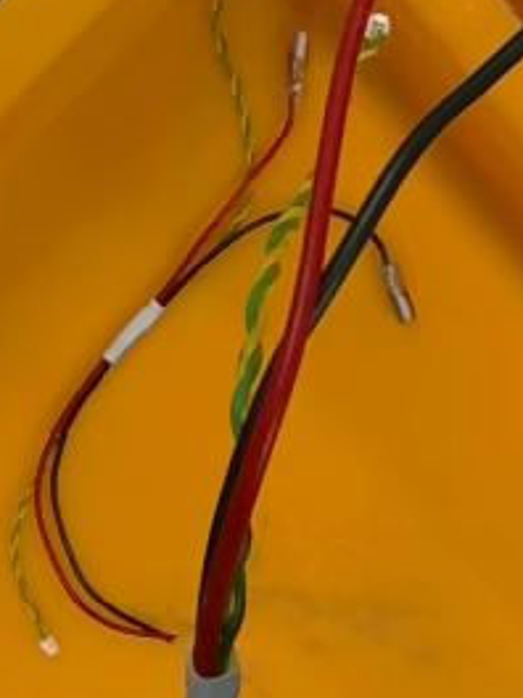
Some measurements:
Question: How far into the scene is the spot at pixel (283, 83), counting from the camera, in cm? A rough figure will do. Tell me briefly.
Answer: Estimated at 28 cm.

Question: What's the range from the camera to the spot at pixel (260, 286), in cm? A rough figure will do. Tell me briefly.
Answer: About 29 cm.

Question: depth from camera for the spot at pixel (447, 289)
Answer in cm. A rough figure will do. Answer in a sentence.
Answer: I'd say 30 cm.

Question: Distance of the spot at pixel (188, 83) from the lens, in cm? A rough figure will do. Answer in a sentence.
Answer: That's 28 cm.

